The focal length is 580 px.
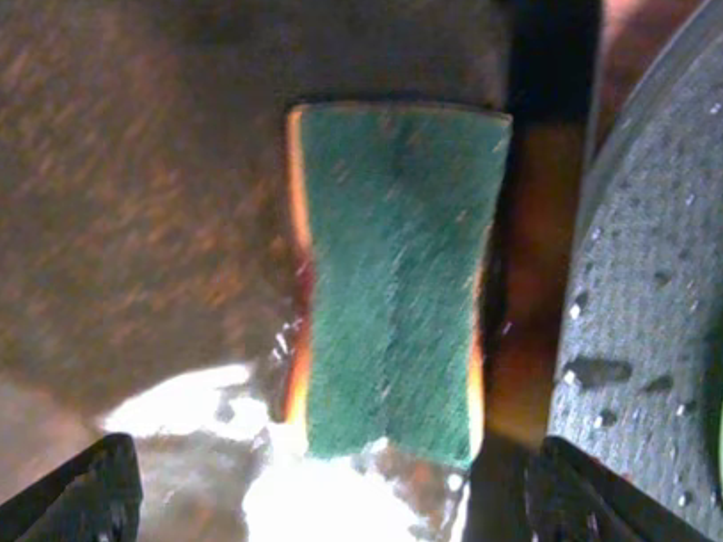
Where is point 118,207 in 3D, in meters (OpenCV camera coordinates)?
(-0.067, -0.018, 0.156)

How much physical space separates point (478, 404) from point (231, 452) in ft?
0.248

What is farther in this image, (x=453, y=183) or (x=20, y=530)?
(x=453, y=183)

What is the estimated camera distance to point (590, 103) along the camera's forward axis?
0.128 m

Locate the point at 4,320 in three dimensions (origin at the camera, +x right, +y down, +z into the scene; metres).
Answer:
(-0.101, 0.014, 0.158)

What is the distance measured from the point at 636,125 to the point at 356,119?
0.081m

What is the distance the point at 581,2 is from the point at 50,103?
0.135 metres

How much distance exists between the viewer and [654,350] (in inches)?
7.16

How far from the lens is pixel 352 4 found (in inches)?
6.07

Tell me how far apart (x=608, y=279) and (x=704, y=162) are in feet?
0.144

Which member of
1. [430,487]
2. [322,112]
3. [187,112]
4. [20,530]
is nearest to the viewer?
[20,530]

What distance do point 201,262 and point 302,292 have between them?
0.108ft

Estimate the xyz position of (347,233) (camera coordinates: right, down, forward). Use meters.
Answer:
(-0.004, -0.009, 0.137)

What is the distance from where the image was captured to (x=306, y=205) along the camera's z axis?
13.6 centimetres

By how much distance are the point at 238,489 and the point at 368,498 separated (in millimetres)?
40

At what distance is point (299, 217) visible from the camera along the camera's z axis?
138 millimetres

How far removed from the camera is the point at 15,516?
2.52 inches

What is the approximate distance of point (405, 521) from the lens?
181 millimetres

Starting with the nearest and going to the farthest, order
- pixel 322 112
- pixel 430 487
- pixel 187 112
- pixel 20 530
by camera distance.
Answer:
pixel 20 530
pixel 322 112
pixel 187 112
pixel 430 487

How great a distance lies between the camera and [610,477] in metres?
0.080

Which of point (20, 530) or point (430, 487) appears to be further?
point (430, 487)

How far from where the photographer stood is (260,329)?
166 millimetres
